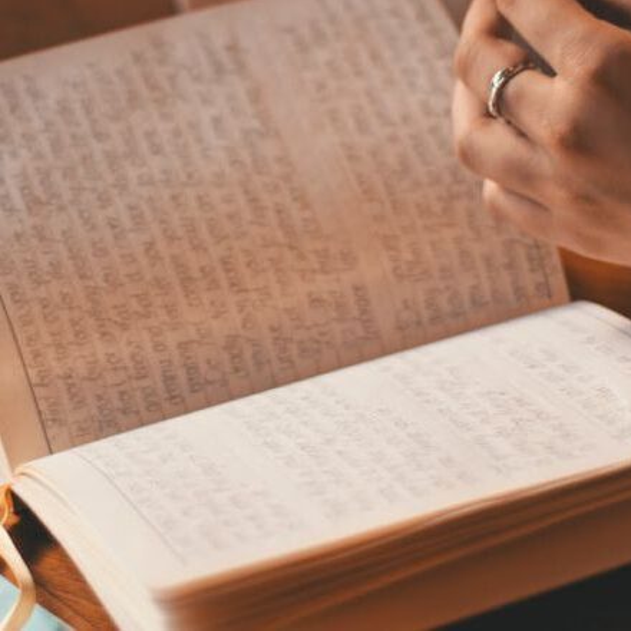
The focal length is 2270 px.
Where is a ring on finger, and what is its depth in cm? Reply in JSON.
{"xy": [502, 83], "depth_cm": 72.8}
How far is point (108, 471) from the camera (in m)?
0.658
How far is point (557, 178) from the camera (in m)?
0.720
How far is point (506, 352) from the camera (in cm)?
70.6
